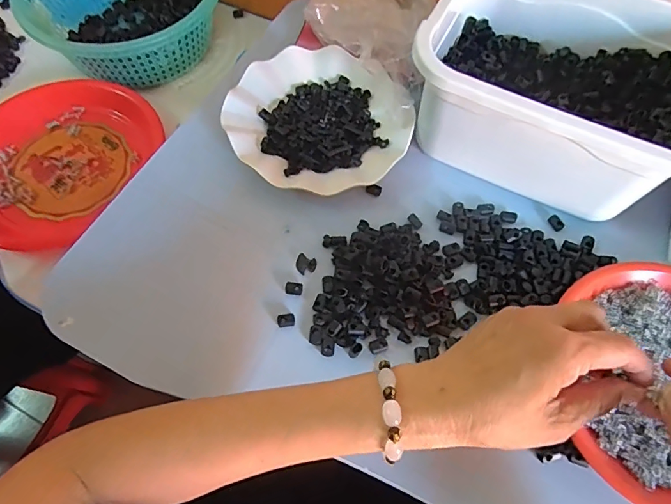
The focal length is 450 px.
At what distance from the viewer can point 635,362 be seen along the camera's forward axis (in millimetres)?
250

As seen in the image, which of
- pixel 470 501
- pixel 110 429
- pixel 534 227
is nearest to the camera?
pixel 110 429

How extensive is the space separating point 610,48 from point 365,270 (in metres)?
0.325

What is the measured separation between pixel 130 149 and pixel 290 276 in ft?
0.931

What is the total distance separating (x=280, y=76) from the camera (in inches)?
18.64

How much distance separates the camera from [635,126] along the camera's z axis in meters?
0.405

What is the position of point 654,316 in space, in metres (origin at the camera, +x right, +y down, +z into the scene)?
(0.262, 0.053, 0.367)

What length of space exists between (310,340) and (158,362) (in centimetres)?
12.1

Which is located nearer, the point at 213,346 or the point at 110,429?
the point at 110,429

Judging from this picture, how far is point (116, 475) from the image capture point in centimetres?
25.5

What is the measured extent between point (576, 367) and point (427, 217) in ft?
0.710

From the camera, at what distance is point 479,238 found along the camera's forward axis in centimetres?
41.4

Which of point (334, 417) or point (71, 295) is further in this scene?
point (71, 295)

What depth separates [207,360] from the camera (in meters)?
0.360

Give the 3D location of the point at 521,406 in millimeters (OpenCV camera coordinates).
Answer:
(99, 83, 239)

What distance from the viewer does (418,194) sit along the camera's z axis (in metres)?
0.437

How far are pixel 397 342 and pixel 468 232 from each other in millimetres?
126

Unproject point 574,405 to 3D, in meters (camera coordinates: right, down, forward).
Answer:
(0.135, 0.087, 0.253)

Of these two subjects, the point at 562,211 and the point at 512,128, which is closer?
the point at 512,128

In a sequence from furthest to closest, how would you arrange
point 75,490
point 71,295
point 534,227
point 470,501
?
point 534,227 → point 71,295 → point 470,501 → point 75,490

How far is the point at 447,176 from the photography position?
0.446 meters

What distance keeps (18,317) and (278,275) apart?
1.384 ft

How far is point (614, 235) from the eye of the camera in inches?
16.62
